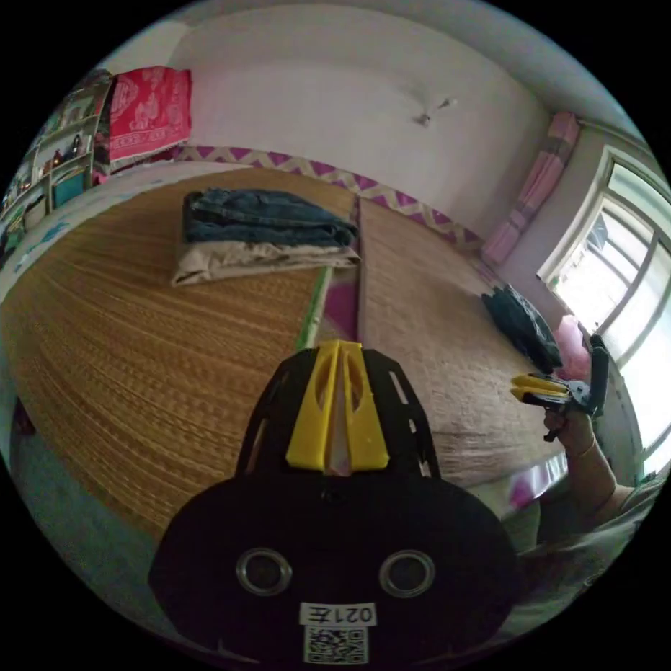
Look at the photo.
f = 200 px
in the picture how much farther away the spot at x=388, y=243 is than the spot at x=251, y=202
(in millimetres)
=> roughly 455 millimetres
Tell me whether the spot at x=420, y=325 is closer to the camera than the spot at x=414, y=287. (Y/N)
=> Y
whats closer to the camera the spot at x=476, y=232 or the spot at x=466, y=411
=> the spot at x=466, y=411
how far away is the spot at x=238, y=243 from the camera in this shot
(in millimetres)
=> roughly 350 millimetres
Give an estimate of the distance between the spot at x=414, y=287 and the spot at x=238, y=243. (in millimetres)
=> roughly 516 millimetres
